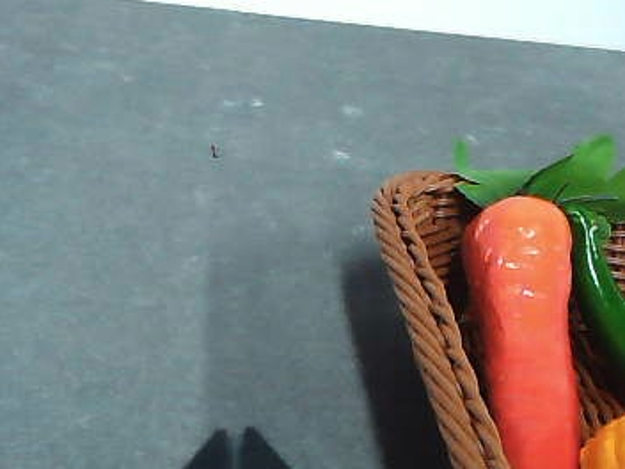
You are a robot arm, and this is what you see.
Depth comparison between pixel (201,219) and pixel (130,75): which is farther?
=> That's pixel (130,75).
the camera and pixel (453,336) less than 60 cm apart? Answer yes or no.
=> Yes
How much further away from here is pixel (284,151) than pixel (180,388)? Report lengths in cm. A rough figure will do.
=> Depth difference is 19 cm.
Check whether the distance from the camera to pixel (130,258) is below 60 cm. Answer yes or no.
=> Yes
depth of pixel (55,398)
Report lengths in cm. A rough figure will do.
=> Close to 29 cm.
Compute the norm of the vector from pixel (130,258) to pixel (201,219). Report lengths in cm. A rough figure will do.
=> Around 5 cm, point to point.
